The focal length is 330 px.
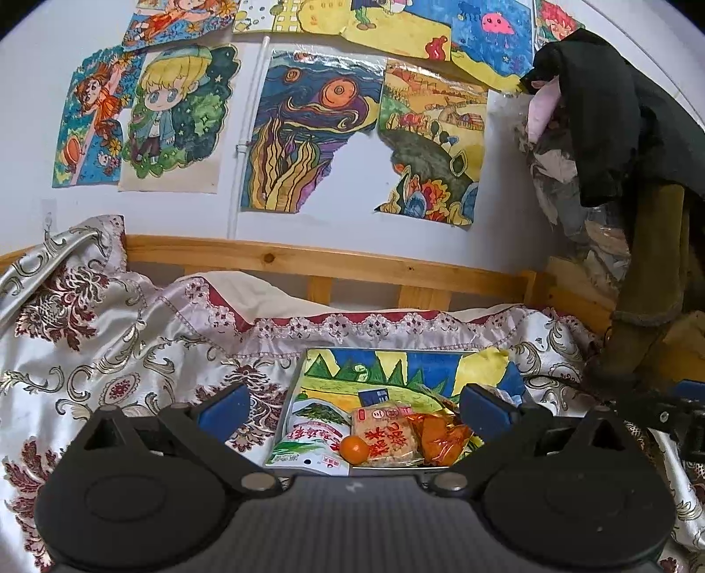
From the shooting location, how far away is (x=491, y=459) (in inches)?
2.46

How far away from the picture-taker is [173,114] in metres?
0.57

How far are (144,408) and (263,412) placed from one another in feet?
0.55

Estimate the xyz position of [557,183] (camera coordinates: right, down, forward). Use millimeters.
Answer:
(414, -215, 550)

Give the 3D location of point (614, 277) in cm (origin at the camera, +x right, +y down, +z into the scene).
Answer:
(47.1, -2.4, 45.2)

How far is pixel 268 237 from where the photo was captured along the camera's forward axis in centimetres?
67.1

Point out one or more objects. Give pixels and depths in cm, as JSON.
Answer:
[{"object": "colourful drawing", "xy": [397, 371], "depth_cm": 52.4}, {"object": "wooden rail", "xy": [335, 263], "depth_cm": 63.9}, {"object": "orange-red packet", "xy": [441, 438], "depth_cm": 33.5}, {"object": "satin bedspread", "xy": [109, 354], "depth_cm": 37.5}]

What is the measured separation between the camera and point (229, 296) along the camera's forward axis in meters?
0.55

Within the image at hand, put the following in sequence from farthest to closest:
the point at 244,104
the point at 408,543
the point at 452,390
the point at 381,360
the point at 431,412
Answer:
the point at 244,104 > the point at 381,360 > the point at 452,390 > the point at 431,412 > the point at 408,543

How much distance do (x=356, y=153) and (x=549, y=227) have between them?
20.84 inches

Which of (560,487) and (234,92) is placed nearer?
(560,487)

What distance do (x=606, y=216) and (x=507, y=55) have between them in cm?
51.6

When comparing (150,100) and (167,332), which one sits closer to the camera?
(167,332)

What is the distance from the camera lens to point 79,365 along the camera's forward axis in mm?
333

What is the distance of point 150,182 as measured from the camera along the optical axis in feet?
1.96

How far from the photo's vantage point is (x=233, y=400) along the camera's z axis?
0.12 m

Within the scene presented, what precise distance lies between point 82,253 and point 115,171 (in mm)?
293

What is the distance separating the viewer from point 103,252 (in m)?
0.44
